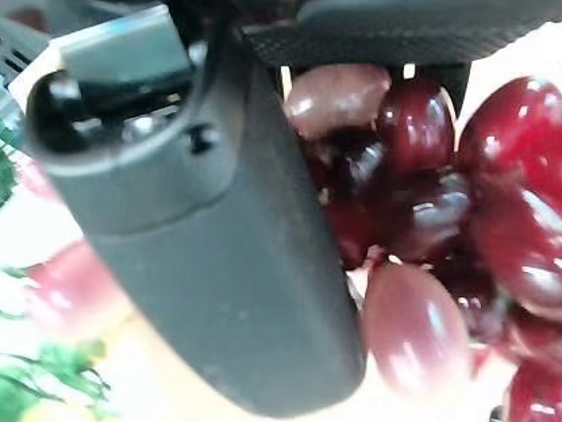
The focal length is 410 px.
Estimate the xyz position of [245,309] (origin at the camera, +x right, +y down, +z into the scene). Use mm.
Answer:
(-5, 15, 65)

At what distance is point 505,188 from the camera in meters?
0.081

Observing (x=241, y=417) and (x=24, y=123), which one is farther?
(x=241, y=417)

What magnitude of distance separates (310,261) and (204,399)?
157 millimetres

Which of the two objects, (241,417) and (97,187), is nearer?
(97,187)

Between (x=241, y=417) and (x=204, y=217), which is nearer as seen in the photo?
(x=204, y=217)

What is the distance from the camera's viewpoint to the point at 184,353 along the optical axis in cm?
7.1

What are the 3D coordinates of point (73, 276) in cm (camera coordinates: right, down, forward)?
(-6.5, 2.1, 14.0)

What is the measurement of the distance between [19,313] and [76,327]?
0.155 feet

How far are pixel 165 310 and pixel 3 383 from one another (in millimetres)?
124

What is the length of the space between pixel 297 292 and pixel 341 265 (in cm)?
1.7

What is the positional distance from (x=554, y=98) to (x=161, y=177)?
0.083 meters

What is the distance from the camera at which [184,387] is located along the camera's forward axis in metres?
0.196

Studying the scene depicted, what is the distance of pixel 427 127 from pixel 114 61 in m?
0.064

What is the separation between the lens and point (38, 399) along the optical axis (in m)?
0.157

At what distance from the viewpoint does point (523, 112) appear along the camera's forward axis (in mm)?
82

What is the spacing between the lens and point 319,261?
0.229 ft

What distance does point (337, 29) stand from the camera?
2.45 inches

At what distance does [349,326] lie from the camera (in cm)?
7.8

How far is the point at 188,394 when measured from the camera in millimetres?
195

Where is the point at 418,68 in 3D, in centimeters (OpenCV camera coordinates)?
(3.2, -3.3, 9.0)
